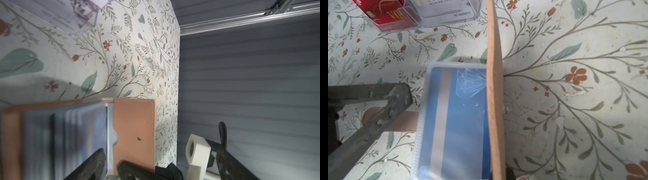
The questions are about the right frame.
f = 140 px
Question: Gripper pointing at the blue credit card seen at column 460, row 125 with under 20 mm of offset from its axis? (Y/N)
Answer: N

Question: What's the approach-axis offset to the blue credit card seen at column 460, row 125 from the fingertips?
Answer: 35 mm

